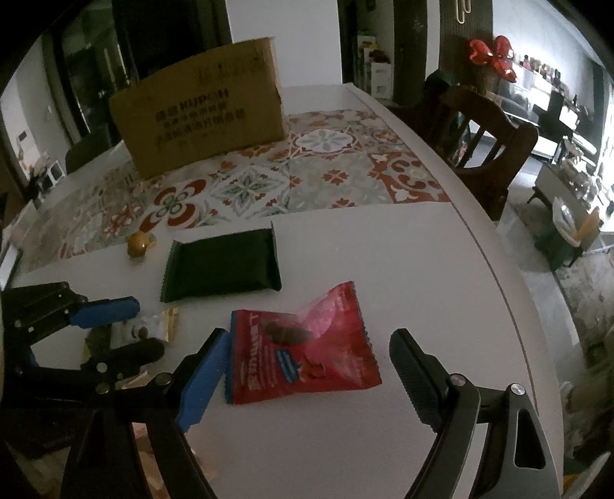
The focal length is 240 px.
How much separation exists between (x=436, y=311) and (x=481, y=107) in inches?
17.59

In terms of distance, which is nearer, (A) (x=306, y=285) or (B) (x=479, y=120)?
(A) (x=306, y=285)

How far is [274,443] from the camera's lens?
3.72 inches

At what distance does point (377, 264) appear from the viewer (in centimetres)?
15.7

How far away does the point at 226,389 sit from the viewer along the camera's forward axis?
4.41 inches

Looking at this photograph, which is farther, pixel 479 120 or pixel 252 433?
pixel 479 120

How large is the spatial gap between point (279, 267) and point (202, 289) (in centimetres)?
5.5

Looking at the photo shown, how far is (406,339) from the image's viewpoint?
95mm

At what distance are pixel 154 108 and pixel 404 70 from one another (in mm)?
3207

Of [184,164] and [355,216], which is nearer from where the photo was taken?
[355,216]

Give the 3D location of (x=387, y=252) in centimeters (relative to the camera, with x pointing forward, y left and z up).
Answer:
(16.2, -5.4, 0.8)

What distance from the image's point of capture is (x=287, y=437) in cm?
9.7

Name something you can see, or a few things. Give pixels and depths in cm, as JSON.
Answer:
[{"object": "red snack bag", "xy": [303, 345], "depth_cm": 10.4}, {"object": "wooden chair", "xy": [487, 126], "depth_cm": 28.9}, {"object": "small packet", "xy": [153, 326], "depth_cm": 13.1}, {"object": "white table", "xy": [422, 268], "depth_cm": 15.2}]

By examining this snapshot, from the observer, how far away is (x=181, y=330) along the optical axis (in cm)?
13.7

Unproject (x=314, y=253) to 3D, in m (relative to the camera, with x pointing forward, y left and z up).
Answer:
(0.167, -0.002, 0.008)

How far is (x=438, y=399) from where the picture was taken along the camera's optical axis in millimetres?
61

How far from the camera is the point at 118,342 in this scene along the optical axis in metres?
0.130

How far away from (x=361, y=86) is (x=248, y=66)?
3.713 metres
